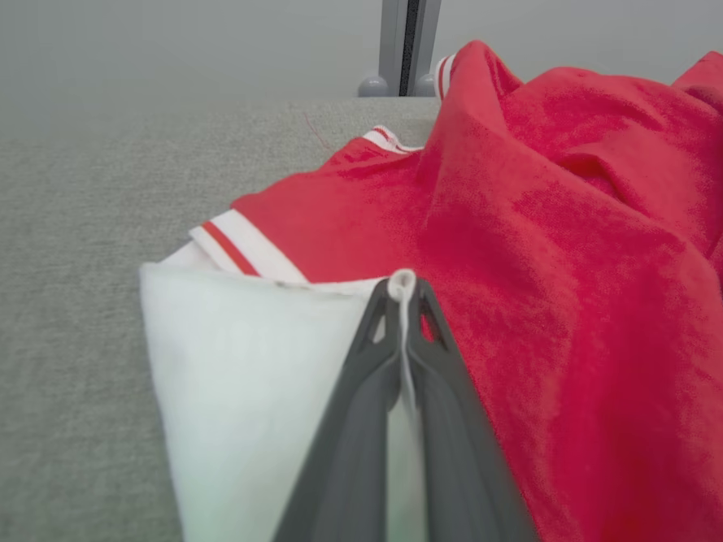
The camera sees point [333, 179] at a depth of 165 millimetres.
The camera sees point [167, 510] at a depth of 97 millimetres.
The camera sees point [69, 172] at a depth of 184 millimetres.
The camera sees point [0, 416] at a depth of 112 millimetres.
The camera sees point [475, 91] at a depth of 147 millimetres.
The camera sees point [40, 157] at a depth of 194 millimetres.
